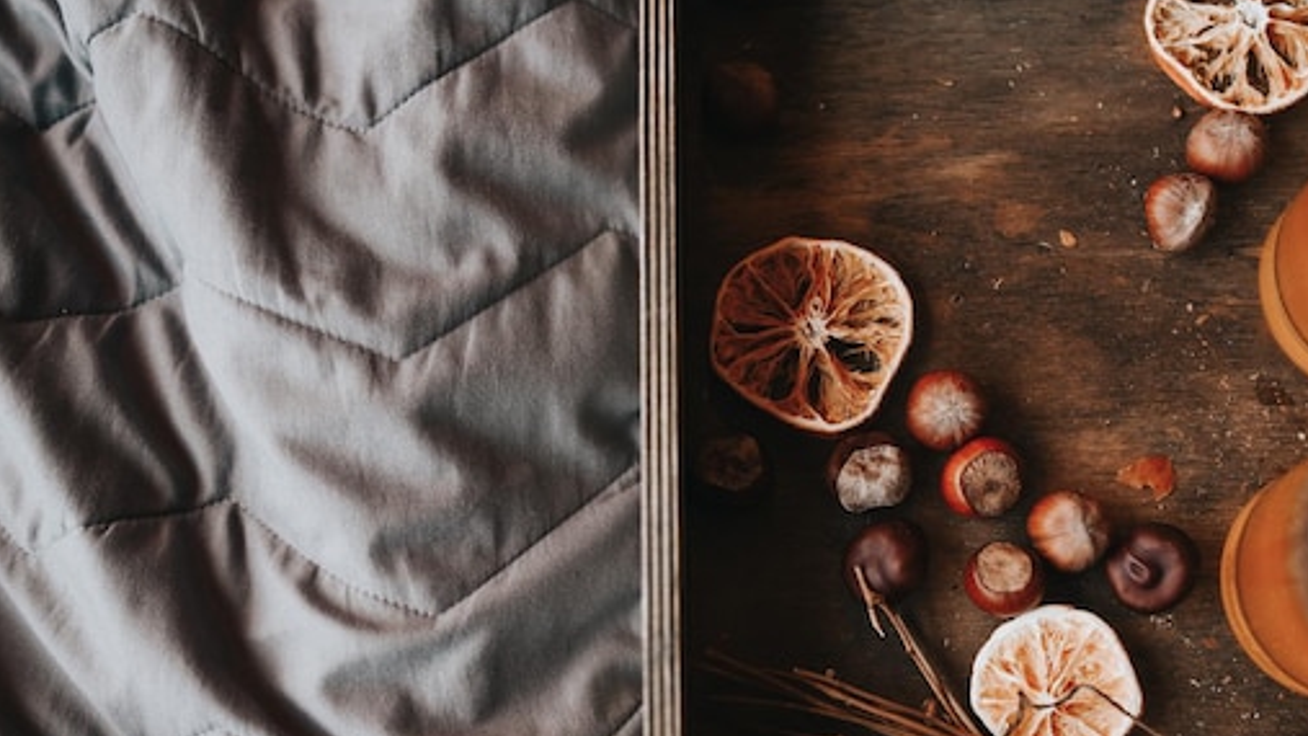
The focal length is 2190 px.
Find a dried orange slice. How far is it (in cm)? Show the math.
Pixel: (811, 331)
Edges: (710, 326), (911, 339)
Span in the image = √((911 − 710)² + (339 − 326)²) = 201 px
Real span ≈ 5.5 cm
Depth = focal length × real span ÷ span in the image = 2190 × 5.5 ÷ 201 = 59.9 cm
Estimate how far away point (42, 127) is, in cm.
66.8
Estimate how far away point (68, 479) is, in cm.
63.5
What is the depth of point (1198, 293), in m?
0.603
